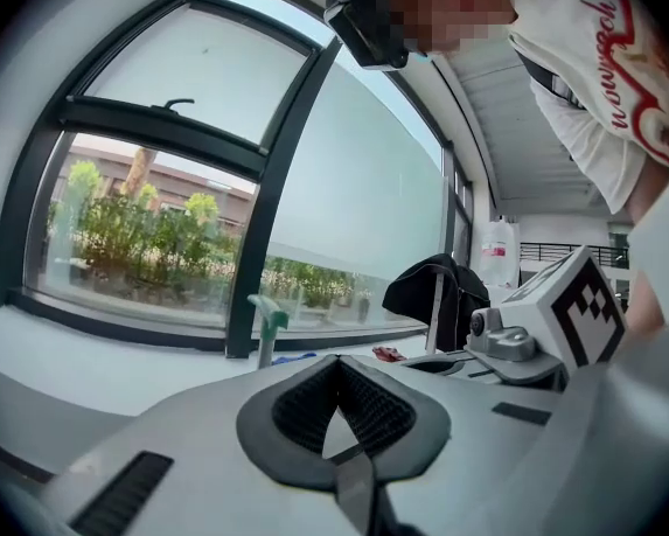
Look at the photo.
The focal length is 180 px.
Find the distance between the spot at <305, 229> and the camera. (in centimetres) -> 74.2 cm
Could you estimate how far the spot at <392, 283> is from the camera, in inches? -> 23.3 in
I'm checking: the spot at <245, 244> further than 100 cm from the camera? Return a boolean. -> false
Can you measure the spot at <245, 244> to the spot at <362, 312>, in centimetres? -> 72.8 cm
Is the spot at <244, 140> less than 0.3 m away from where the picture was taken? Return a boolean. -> false
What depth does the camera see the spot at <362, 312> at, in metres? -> 0.989 m
